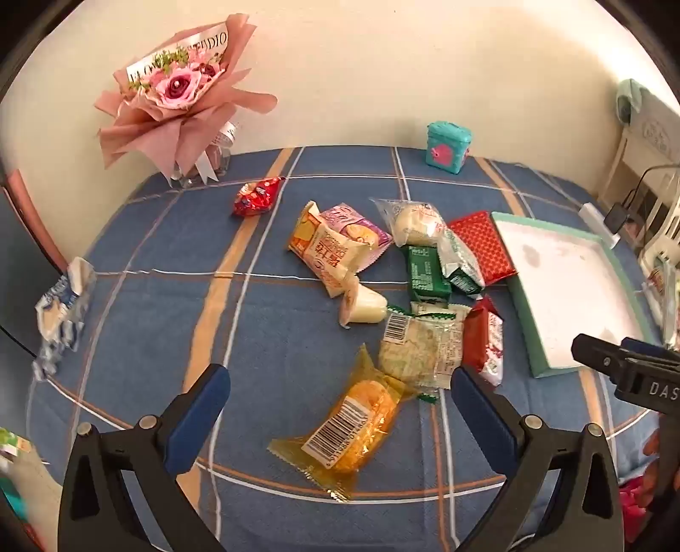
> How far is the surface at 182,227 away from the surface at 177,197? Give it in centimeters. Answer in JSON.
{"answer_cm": 12.7}
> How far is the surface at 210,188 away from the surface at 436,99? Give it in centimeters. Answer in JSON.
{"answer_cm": 49.4}
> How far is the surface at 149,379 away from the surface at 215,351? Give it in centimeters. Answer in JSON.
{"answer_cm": 8.9}
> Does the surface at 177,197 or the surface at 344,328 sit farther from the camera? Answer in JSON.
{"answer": "surface at 177,197"}
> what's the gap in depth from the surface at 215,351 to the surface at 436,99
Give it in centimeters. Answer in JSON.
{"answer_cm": 17.0}
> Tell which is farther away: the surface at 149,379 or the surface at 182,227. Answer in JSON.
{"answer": "surface at 182,227"}
